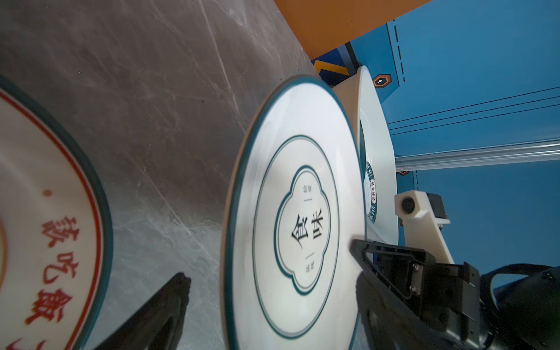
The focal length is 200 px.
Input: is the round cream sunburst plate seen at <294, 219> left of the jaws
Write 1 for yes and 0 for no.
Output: 0
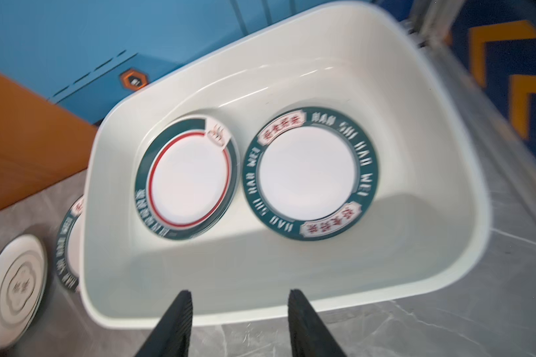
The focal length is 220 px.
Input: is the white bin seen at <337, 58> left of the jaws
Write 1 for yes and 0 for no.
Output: 0
